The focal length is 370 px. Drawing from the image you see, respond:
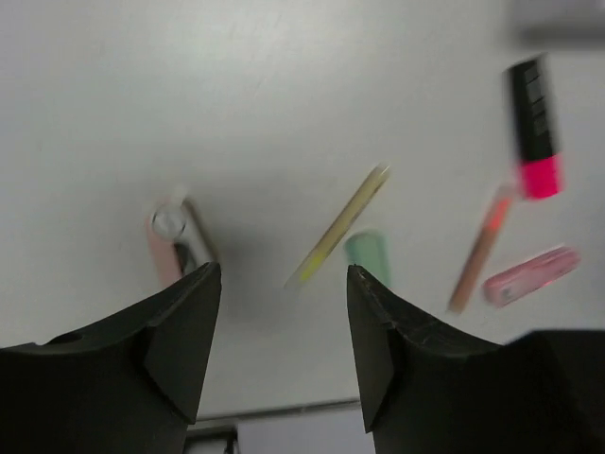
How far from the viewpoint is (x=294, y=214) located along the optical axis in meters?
0.281

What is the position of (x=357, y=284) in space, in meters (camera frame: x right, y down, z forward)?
(0.020, 0.017, 0.120)

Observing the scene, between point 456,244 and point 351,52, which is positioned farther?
point 456,244

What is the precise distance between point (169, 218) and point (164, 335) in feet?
0.538

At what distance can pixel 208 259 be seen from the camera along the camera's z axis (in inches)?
10.18

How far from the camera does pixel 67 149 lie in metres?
0.244

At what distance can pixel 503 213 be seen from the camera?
0.303 metres

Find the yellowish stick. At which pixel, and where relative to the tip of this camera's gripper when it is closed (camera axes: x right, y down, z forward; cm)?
[340, 227], offset (4.0, -1.9, 13.2)

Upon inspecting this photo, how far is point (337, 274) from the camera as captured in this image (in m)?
0.302

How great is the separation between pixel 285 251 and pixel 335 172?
0.071 meters

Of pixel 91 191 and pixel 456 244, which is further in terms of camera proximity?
pixel 456 244

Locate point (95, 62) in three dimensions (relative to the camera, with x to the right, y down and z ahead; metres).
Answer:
(-0.126, -0.106, 0.231)

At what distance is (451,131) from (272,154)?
136 millimetres

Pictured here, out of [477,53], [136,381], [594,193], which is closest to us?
[136,381]

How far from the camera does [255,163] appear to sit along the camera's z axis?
0.265 m

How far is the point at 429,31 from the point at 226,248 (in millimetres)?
211

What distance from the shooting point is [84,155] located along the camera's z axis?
0.810 ft

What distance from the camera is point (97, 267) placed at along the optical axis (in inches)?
10.67
